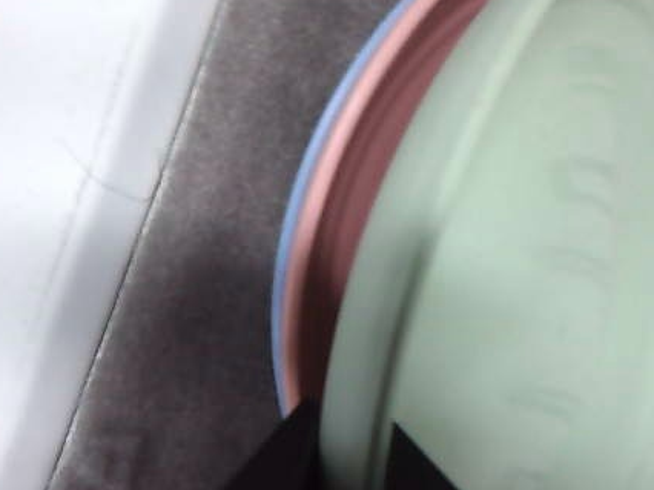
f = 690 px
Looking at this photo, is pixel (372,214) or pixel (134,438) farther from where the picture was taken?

Pixel (134,438) is further.

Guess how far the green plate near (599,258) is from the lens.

The camera is 6 inches from the green plate near (599,258).

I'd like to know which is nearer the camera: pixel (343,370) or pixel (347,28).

It looks like pixel (343,370) is nearer.

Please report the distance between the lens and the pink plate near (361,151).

Around 6 inches.

